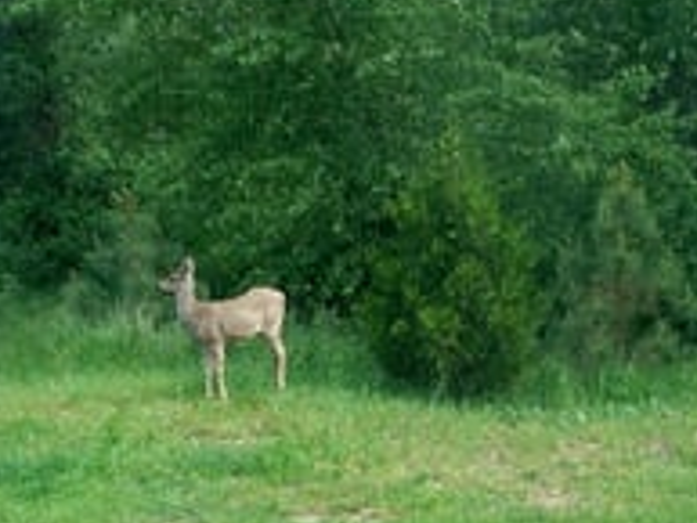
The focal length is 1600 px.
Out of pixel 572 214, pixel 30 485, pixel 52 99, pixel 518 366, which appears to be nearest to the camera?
pixel 30 485

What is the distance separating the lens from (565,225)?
1462 cm

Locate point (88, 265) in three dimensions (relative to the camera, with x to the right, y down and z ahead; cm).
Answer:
(-285, 6, 1797)

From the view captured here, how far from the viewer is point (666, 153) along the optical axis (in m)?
14.9

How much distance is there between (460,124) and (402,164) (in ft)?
2.48

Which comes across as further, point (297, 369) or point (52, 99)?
point (52, 99)

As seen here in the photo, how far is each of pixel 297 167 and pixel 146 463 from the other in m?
6.94

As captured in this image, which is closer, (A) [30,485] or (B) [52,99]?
(A) [30,485]

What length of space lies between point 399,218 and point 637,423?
3048mm

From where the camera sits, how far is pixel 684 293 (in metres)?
13.5

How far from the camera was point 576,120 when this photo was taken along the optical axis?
14.4 meters

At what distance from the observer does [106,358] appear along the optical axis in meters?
13.2

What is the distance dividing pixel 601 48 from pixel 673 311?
3966 millimetres

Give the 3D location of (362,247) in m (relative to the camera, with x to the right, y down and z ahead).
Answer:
(0.14, -0.13, 15.08)

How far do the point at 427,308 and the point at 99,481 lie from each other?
137 inches

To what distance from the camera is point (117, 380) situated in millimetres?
11482

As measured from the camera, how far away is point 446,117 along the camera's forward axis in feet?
49.8

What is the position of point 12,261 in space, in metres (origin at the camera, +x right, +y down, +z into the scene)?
(-4.07, 0.02, 19.92)

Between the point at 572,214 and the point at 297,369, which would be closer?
the point at 297,369

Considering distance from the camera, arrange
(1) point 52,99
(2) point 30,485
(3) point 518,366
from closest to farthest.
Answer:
(2) point 30,485
(3) point 518,366
(1) point 52,99

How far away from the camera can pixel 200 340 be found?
10252 millimetres

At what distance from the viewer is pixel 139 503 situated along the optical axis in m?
7.74

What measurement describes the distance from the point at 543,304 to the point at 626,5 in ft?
19.2
